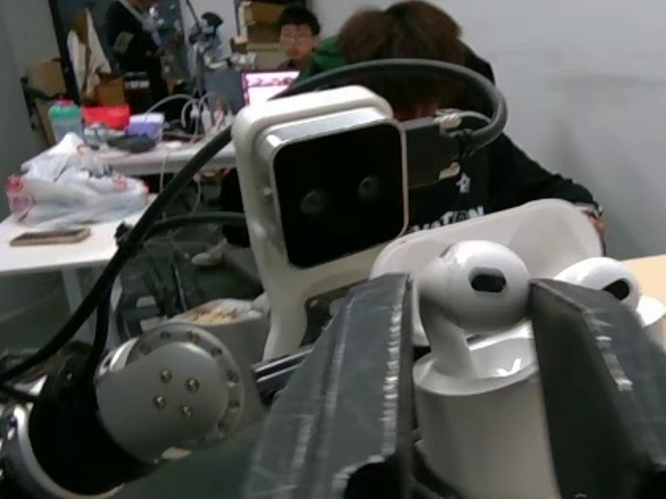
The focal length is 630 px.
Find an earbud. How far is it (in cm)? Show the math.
Location: (474, 286)
Opposite edges: (424, 268), (500, 331)
Apparent span = √((500 − 424)² + (331 − 268)²) = 99 px
Real span ≈ 1.7 cm
Distance from the camera = focal length × real span ÷ apparent span = 630 × 1.7 ÷ 99 = 10.8 cm
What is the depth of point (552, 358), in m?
0.087
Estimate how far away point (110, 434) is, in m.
0.254
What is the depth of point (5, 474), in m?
0.258
